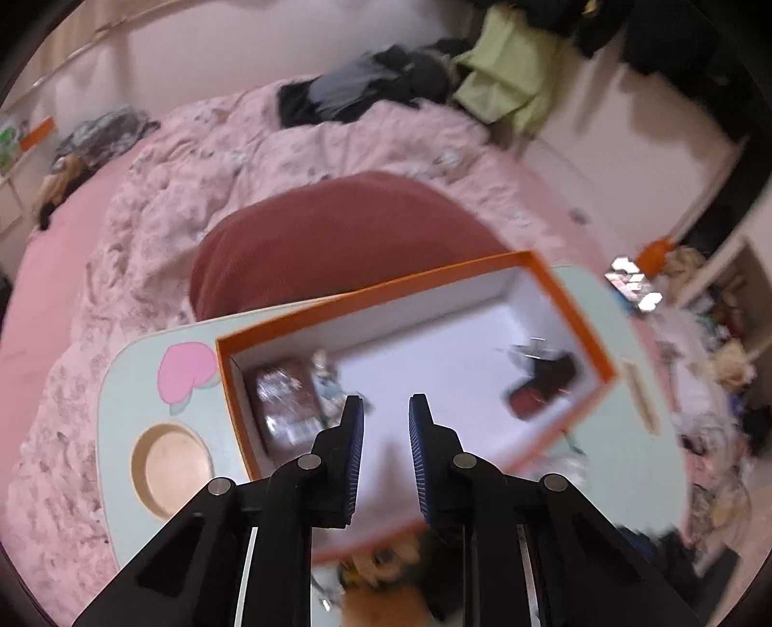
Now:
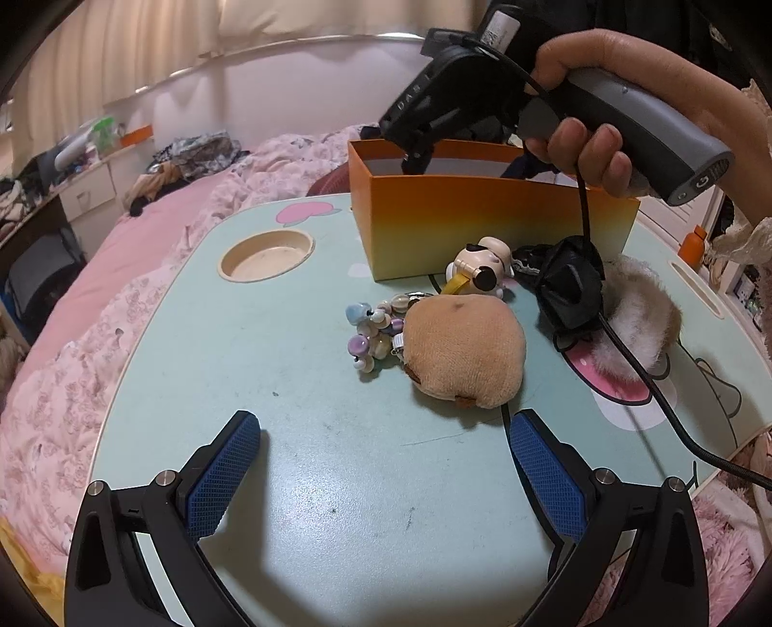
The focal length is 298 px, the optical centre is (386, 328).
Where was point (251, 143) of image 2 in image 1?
[158, 111]
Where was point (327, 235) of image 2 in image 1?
[220, 441]
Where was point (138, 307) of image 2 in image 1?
[66, 405]
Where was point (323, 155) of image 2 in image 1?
[225, 144]
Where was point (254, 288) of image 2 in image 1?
hidden
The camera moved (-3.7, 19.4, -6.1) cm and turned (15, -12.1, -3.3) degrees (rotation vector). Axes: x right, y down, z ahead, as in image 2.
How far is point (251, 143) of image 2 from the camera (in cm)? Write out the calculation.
Match in image 1: (158, 111)
Lens distortion: too large to triangulate
Estimated depth ≈ 108.5 cm
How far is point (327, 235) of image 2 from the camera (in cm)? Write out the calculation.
Match in image 1: (220, 441)
Lens distortion: too large to triangulate
Estimated depth ≈ 23.0 cm
